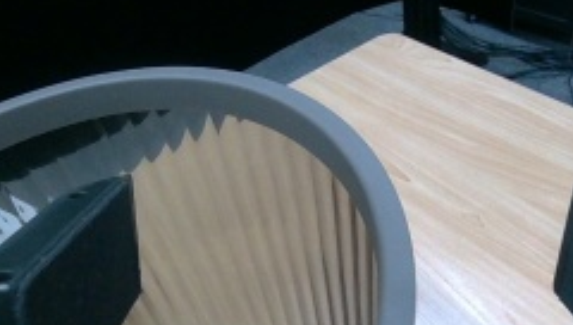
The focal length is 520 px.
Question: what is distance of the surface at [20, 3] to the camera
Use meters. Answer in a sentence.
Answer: Looking through the camera, the surface at [20, 3] is about 1.108 meters away.

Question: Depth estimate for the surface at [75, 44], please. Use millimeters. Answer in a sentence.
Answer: The surface at [75, 44] sits 1221 millimeters from the camera.

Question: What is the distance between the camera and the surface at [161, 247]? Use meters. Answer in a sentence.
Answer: The distance between the lens and the surface at [161, 247] is 0.241 meters.

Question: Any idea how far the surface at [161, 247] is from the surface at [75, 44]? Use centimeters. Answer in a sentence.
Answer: In the real scene, the surface at [161, 247] and the surface at [75, 44] are separated by 111.6 centimeters, point to point.

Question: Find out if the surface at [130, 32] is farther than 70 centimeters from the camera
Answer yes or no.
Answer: yes

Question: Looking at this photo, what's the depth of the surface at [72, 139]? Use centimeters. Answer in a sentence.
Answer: The distance from the camera to the surface at [72, 139] is 21.8 centimeters.

